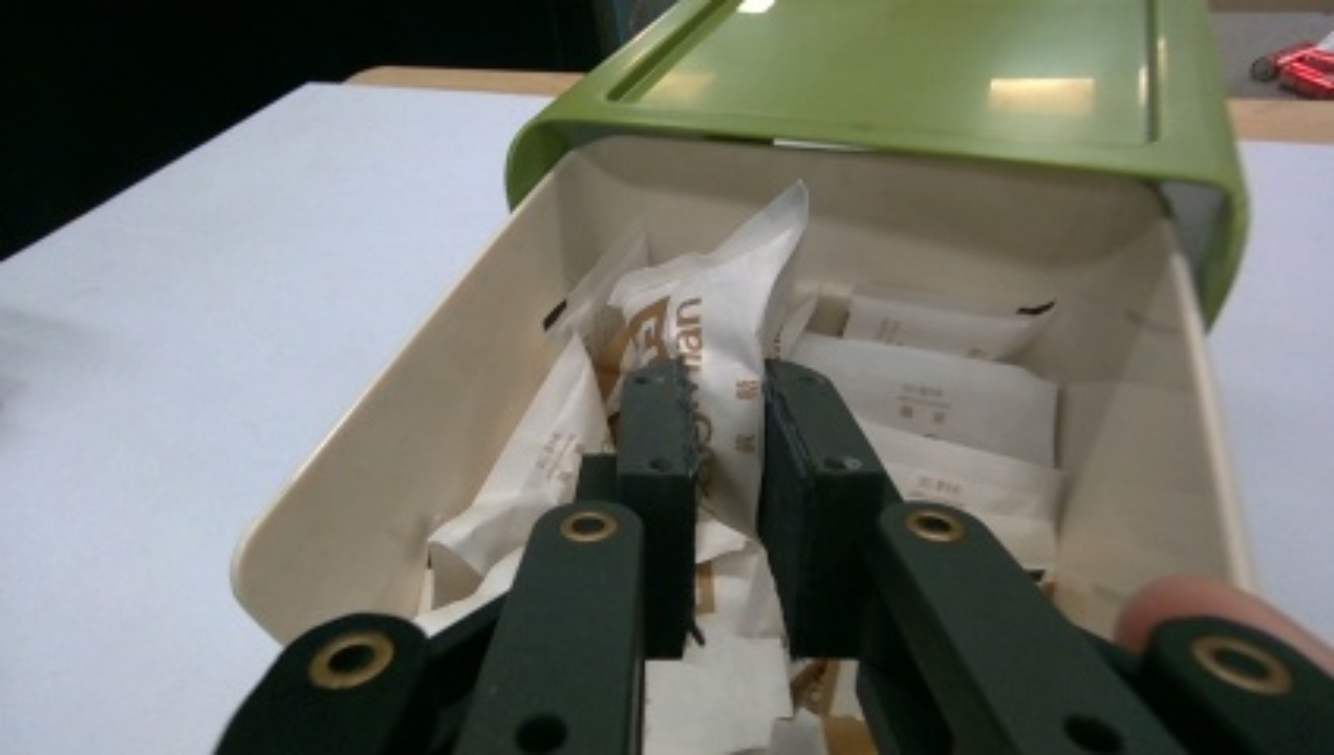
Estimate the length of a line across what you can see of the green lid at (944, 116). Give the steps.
Real size ≈ 13.7 cm
Opposite edges: (609, 60), (1238, 166)
Size in pixels = √((1238 − 609)² + (166 − 60)²) = 638 px
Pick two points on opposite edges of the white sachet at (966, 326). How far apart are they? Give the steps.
Real size ≈ 4.4 cm
Opposite edges: (849, 313), (1034, 334)
Size in pixels = √((1034 − 849)² + (334 − 313)²) = 186 px
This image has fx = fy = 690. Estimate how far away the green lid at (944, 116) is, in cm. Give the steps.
Distance from the camera = focal length × real size / size in pixels = 690 × 13.7 / 638 = 14.8 cm
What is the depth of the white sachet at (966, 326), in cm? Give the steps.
Distance from the camera = focal length × real size / size in pixels = 690 × 4.4 / 186 = 16.3 cm
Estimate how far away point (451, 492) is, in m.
0.148
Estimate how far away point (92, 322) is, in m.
0.363
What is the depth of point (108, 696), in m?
0.212
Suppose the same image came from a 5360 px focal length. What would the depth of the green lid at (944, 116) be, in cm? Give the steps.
Distance from the camera = focal length × real size / size in pixels = 5360 × 13.7 / 638 = 115.1 cm
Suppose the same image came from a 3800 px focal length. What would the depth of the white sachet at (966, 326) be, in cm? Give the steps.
Distance from the camera = focal length × real size / size in pixels = 3800 × 4.4 / 186 = 89.9 cm
